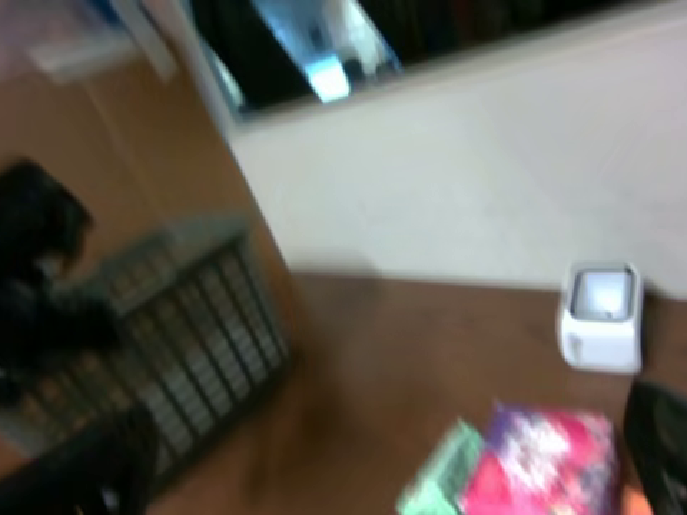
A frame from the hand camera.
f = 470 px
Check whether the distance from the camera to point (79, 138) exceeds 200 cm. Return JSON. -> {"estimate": false}
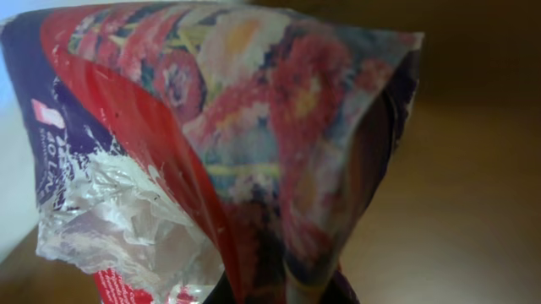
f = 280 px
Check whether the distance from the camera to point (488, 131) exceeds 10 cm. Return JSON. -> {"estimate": true}
